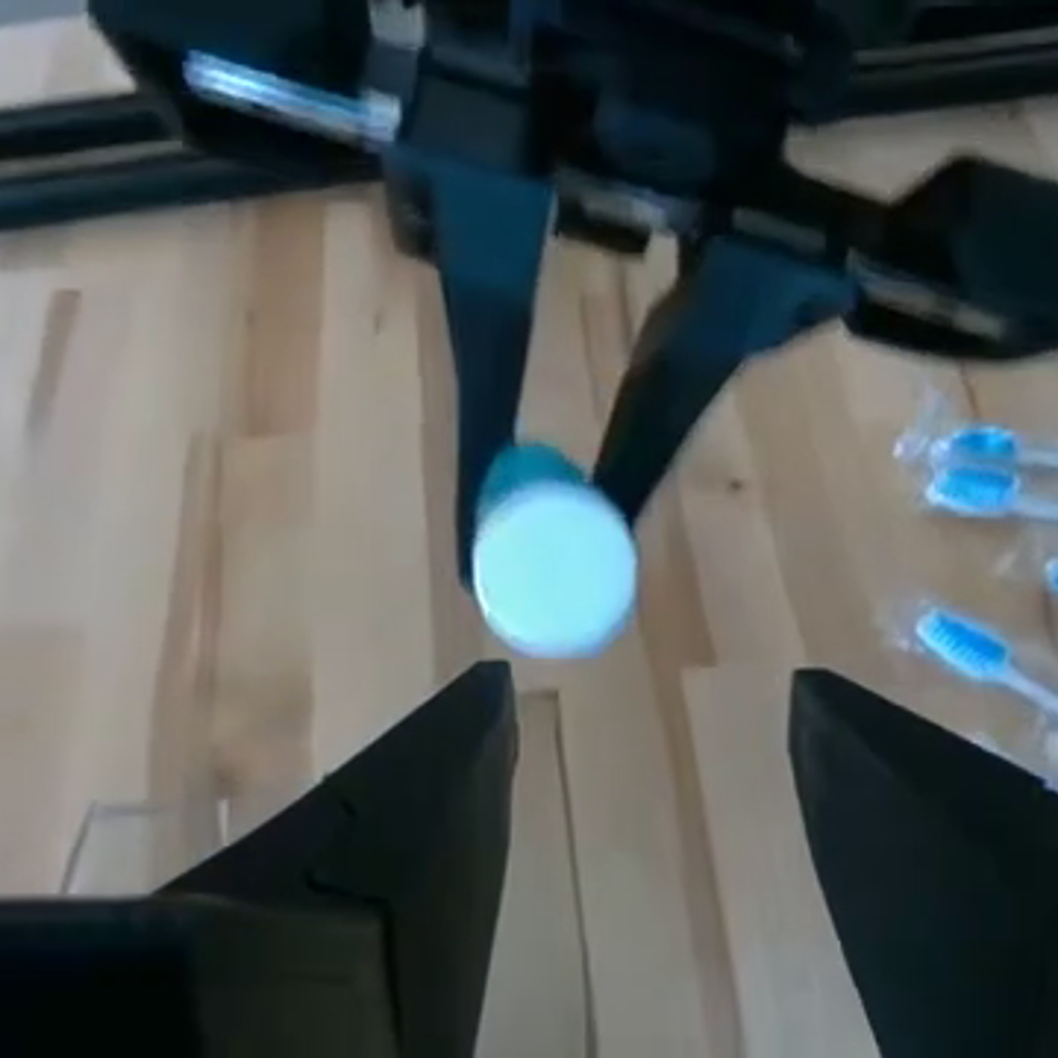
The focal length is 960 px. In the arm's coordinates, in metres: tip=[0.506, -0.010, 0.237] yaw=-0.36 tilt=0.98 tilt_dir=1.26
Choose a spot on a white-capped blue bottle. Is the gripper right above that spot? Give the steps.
White-capped blue bottle: pixel (553, 545)
Spot straight below the gripper: (656, 1029)
Offset right in the picture ≈ -0.012 m
Offset up in the picture ≈ 0.027 m
Picture right, in the arm's axes = (cos(yaw), sin(yaw)) = (cos(-0.36), sin(-0.36)) = (0.936, -0.352)
Picture up, in the arm's axes = (-sin(yaw), cos(yaw)) = (0.352, 0.936)
Move = offset right × picture right + offset up × picture up = -0.012 × (0.936, -0.352) + 0.027 × (0.352, 0.936) = (-0.002, 0.029) m
New position = tip + move = (0.506, -0.010) + (-0.002, 0.029) = (0.504, 0.019) m
Length of the move = √((-0.002)² + 0.029²) = 0.029 m
Lined up (within 0.02 m)? 0.029 ≥ 0.02, so no
